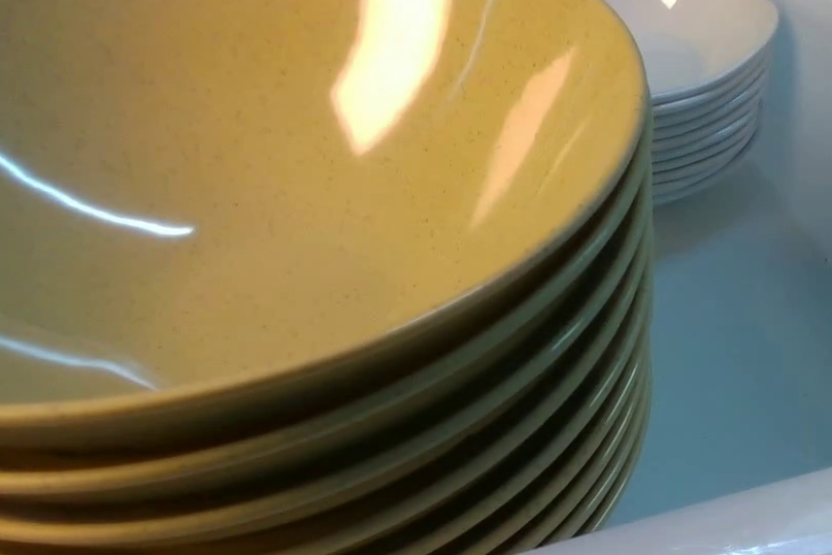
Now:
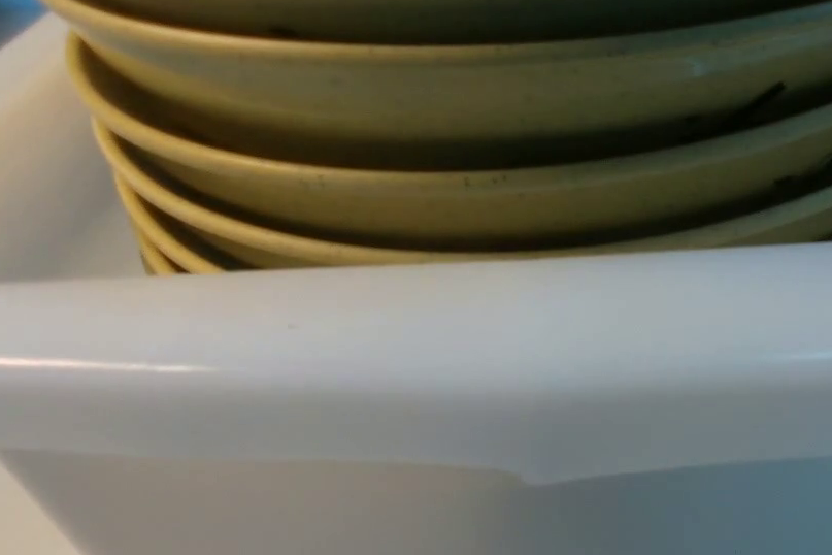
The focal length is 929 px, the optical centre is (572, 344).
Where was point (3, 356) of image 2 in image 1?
out of view
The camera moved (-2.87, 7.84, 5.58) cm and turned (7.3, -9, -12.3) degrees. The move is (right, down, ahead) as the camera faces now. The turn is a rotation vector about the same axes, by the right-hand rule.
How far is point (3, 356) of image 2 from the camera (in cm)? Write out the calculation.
Match in image 1: out of view, so can't triangulate
Depth by eye ~ 11.4 cm
